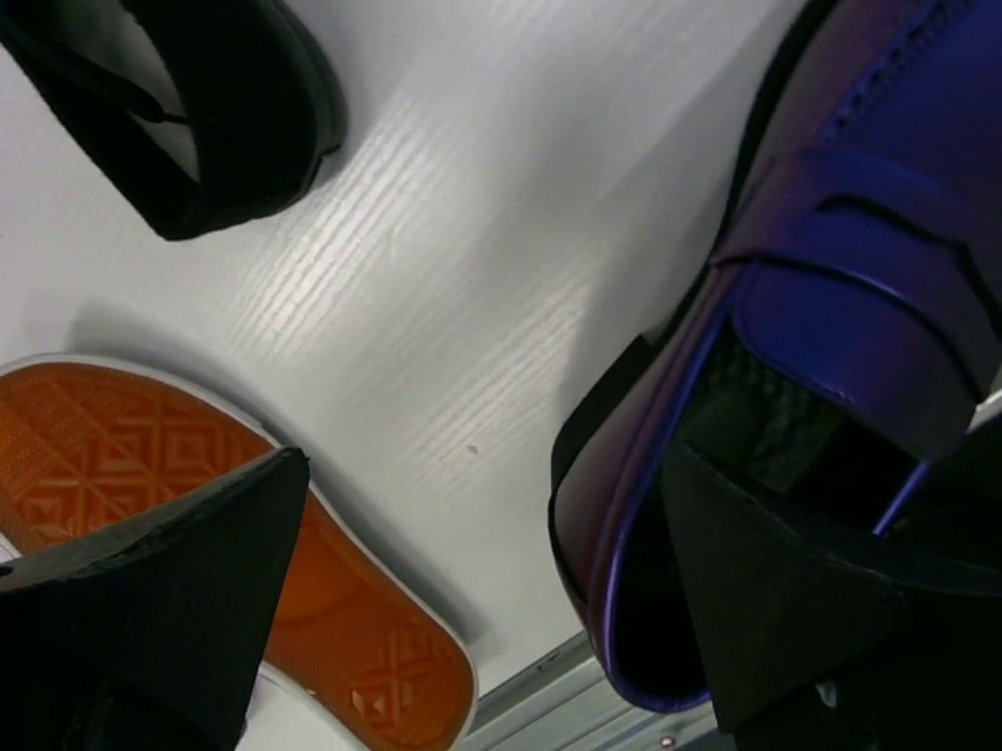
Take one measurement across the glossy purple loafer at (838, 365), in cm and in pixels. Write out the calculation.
Actual size ~ 7.8 cm
Endpoints: (696, 284), (961, 435)
Size in pixels = sqrt((961 - 696)**2 + (435 - 284)**2) = 305 px
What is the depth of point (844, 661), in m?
0.07
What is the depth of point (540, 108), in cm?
20.8
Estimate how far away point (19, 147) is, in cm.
22.5
